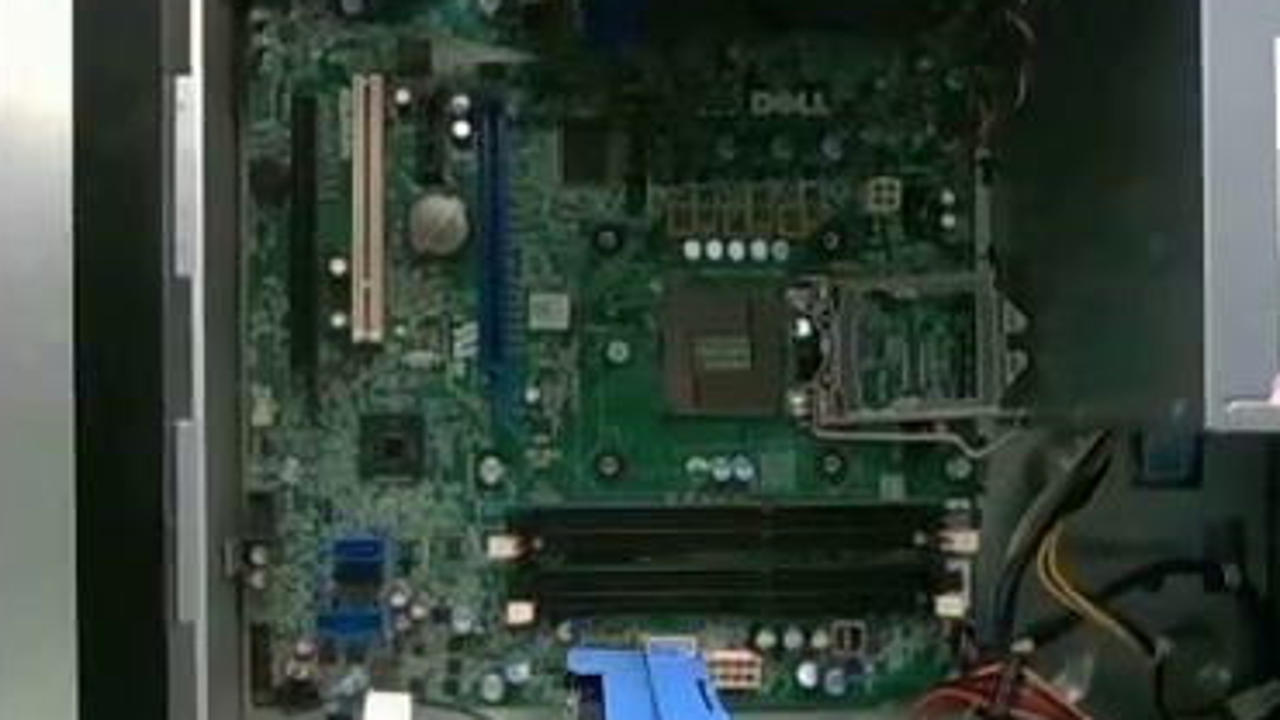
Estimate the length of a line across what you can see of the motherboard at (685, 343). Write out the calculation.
Real size ~ 24.7 cm
Edges: (248, 340), (1013, 346)
Apparent size = sqrt((1013 - 248)**2 + (346 - 340)**2) = 765 px
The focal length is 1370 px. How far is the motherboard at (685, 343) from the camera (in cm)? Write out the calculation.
Distance = focal length * real size / apparent size = 1370 * 24.7 / 765 = 44.2 cm
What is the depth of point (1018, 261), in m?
0.439
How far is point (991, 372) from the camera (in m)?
0.437
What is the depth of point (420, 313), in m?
0.451
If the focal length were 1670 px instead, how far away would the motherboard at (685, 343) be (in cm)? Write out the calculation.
Distance = focal length * real size / apparent size = 1670 * 24.7 / 765 = 53.9 cm
